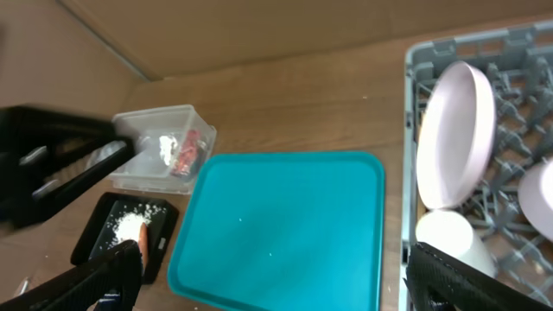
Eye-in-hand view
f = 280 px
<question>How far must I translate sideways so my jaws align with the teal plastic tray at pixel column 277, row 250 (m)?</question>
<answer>Right 0.005 meters</answer>
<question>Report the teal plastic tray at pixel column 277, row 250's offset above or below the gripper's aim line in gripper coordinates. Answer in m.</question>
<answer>Down 0.297 meters</answer>
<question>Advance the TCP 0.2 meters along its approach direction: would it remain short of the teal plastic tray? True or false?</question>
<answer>True</answer>
